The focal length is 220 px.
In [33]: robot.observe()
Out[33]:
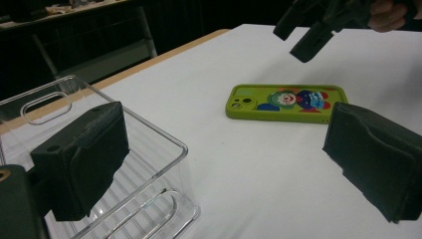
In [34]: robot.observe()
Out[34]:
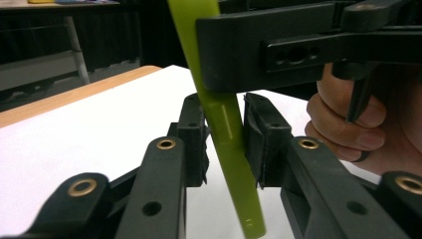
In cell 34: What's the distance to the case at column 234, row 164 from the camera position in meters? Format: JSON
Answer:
{"answer_m": 0.105}
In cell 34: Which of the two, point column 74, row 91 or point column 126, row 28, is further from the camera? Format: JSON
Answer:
{"answer": "point column 126, row 28"}
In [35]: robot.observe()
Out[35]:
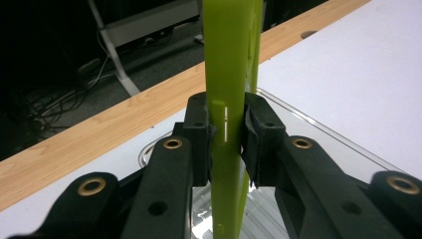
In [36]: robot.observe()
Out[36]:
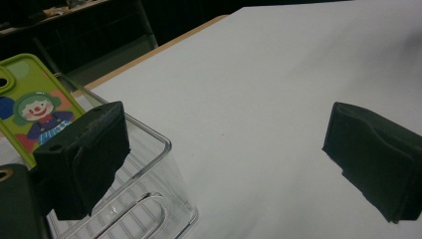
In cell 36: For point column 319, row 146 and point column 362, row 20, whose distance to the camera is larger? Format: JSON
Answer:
{"answer": "point column 362, row 20"}
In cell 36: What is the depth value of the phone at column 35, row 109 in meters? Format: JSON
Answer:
{"answer_m": 0.245}
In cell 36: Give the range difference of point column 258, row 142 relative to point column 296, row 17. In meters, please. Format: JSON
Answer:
{"answer_m": -0.271}
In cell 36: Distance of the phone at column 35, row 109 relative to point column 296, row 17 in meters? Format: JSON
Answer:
{"answer_m": 0.504}
